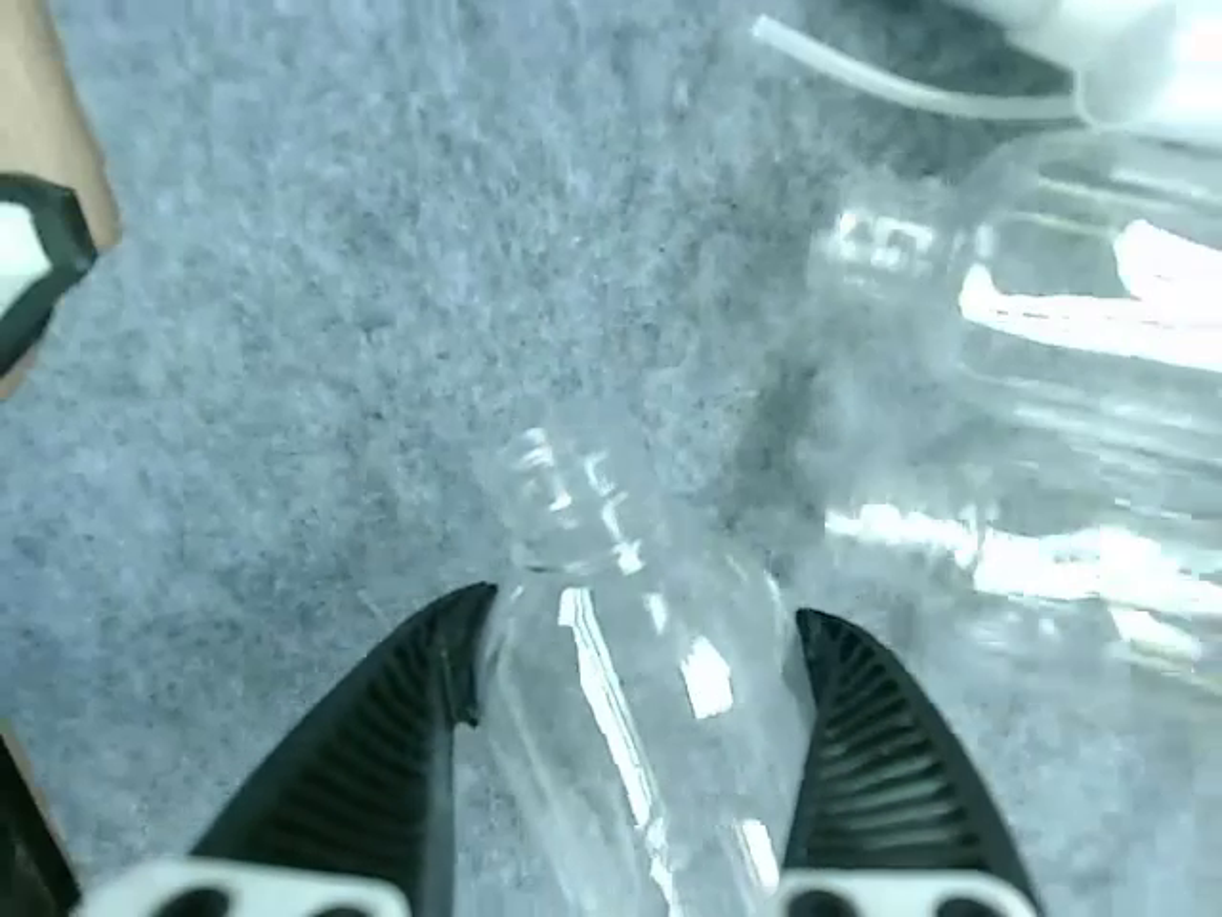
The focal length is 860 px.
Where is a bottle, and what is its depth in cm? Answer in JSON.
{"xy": [1062, 276], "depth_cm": 13.9}
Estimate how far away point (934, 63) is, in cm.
12.9
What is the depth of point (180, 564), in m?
0.150
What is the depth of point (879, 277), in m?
0.139
